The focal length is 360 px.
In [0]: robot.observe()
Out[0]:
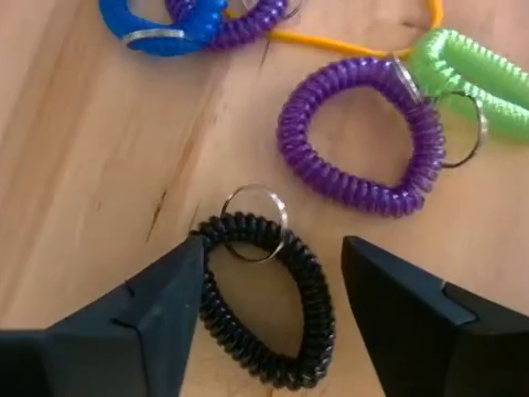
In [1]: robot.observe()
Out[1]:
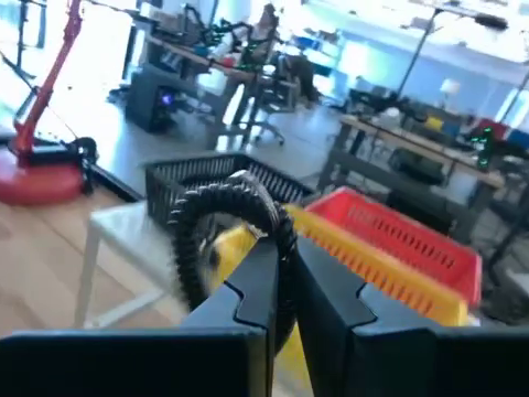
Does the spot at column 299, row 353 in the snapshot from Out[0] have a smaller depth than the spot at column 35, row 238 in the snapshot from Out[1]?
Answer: yes
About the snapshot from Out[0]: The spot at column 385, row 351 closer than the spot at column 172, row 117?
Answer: yes
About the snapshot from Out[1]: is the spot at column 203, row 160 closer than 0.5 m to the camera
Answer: yes
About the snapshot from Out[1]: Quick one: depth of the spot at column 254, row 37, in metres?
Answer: 3.559 m
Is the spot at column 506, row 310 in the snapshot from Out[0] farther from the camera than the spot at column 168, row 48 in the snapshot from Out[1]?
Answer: no
